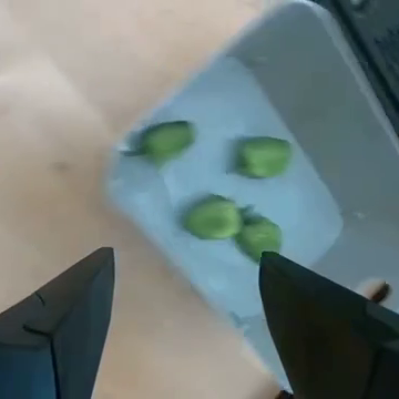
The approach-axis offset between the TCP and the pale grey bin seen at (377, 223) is 15 centimeters.
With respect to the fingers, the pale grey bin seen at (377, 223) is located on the right.
